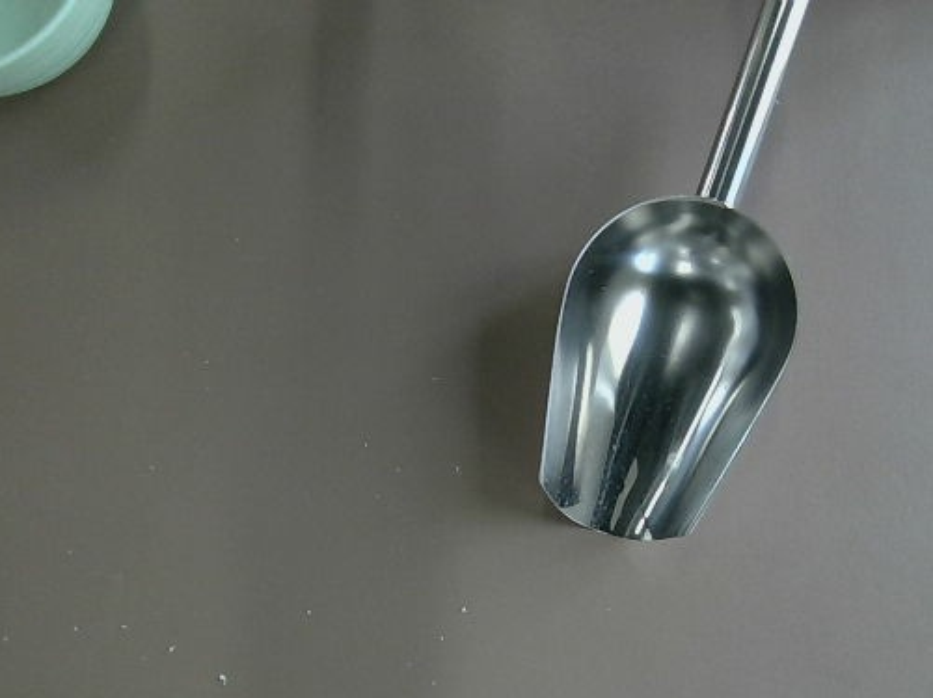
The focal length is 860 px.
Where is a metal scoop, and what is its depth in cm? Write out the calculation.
Position in the image: (676, 315)
Endpoints: (585, 246), (793, 282)
Apparent size = sqrt((793 - 585)^2 + (282 - 246)^2) = 211 px
Real size ≈ 8.5 cm
Depth = focal length * real size / apparent size = 860 * 8.5 / 211 = 34.6 cm
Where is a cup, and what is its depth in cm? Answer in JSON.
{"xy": [40, 51], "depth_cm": 35.2}
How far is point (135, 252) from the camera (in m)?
0.398
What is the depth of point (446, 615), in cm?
38.7
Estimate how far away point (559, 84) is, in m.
0.399
